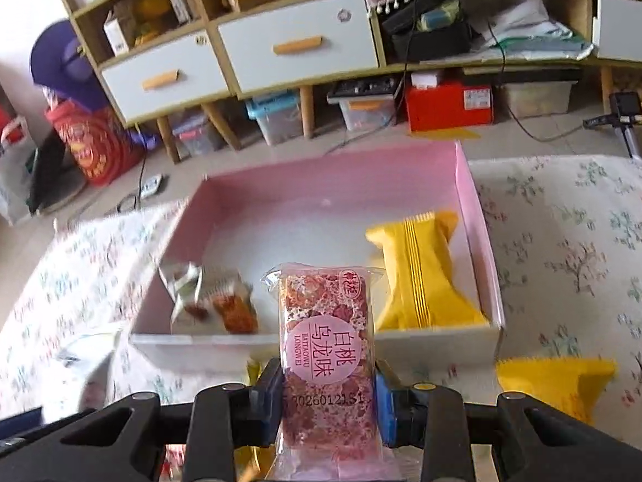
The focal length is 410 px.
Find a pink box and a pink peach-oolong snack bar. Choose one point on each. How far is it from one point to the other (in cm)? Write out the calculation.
Pink box: pixel (474, 209), depth ≈ 27.5 cm
Pink peach-oolong snack bar: pixel (326, 341), depth ≈ 12.7 cm
Gap across the image ≈ 12.4 cm
Depth gap = 27.5 - 12.7 = 14.8 cm
Distance = √(gap across the image² + depth gap²) = √(12.4² + 14.8²) = 19.3 cm
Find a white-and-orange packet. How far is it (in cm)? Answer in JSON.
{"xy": [211, 297], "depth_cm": 26.5}
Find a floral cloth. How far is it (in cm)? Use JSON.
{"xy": [634, 259], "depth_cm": 25.6}
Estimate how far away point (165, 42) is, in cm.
85.5
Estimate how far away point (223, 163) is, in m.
1.11
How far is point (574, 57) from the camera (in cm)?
72.4
